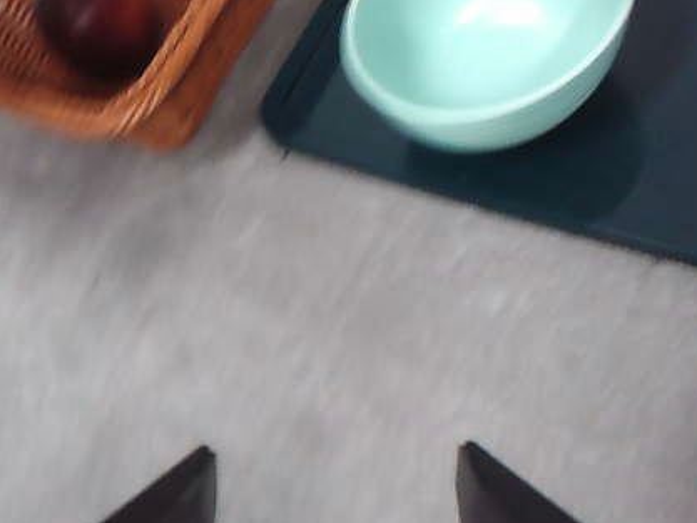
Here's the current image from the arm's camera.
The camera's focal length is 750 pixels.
Operator: whats the distance to the plum at [97, 17] from the gripper fingers
Report lengths in centimetres. Leave out the unit.
Robot: 36.4
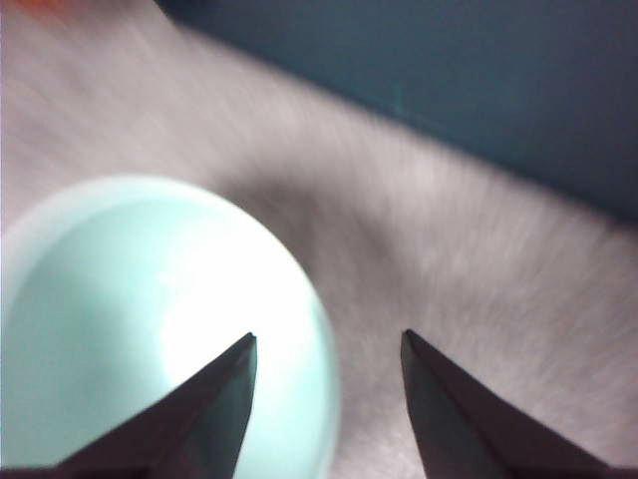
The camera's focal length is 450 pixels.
Operator: whats the distance to the bowl at [121, 319] from the gripper fingers
Report lengths in centimetres. Leave out the unit.
Robot: 9.6
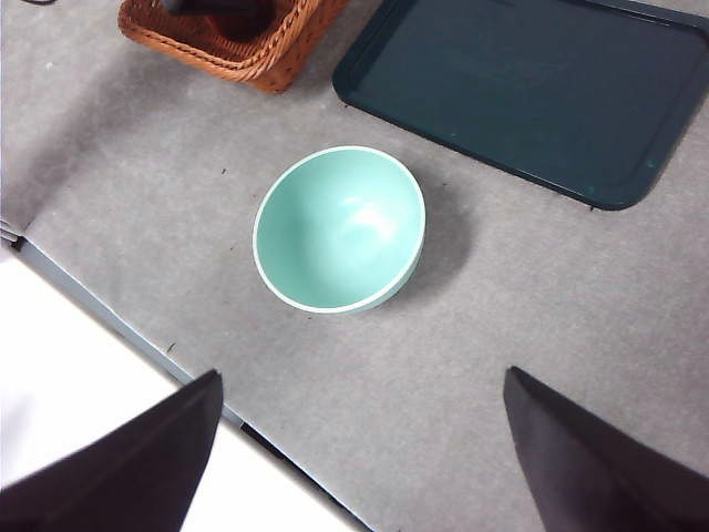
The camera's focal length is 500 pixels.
Operator: whats the distance to the bowl at [338, 227] from the gripper fingers
Report lengths in centimetres. Leave out the unit.
Robot: 27.1
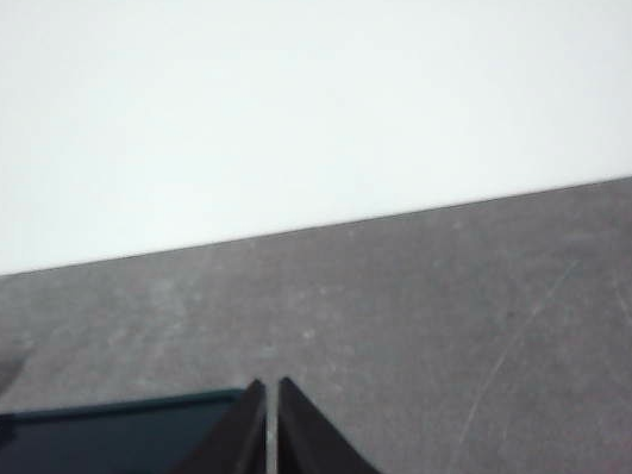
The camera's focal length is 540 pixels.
Operator: whats the distance to the black tray at [70, 466] from the gripper fingers
Report lengths in centimetres. Leave out the unit.
Robot: 36.0
